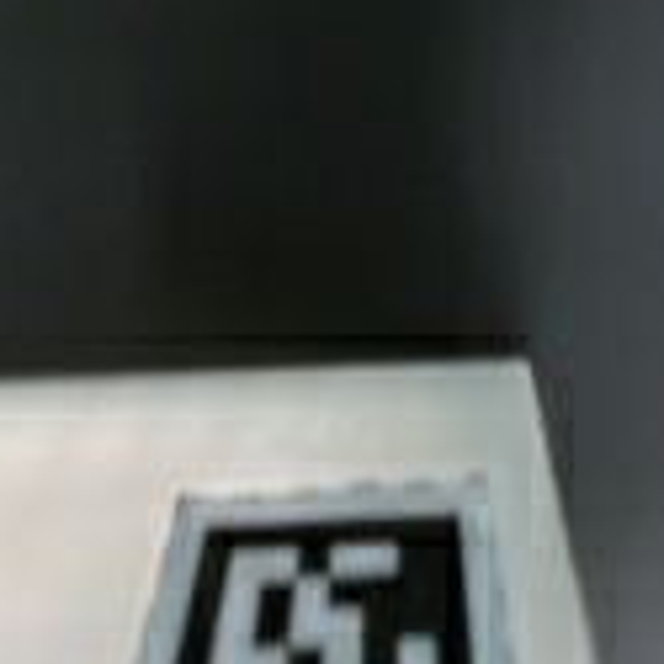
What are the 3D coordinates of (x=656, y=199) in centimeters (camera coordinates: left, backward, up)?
(-4.0, -10.1, 0.9)

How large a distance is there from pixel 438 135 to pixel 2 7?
0.170 feet

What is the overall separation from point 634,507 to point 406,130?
4.2 cm

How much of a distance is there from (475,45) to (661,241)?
2.7cm

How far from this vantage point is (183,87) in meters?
0.103

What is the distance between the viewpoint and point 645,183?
3.97 inches

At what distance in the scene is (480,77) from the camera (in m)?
0.100

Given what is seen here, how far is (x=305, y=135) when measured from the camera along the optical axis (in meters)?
0.103

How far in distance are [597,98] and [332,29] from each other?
3.2 cm

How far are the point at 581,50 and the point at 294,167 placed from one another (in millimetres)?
36

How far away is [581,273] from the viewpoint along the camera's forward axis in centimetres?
10.4

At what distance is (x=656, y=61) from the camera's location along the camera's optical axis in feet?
0.321

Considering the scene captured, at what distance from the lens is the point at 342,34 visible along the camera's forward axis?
0.100m

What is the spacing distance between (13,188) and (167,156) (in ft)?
0.063

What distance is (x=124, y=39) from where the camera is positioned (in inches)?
4.05

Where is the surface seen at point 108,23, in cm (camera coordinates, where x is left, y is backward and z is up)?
(2.6, -10.2, 2.0)

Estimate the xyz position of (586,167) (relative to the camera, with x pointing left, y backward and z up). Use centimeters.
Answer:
(-3.1, -10.1, 1.1)

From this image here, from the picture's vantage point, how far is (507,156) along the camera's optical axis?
0.334ft
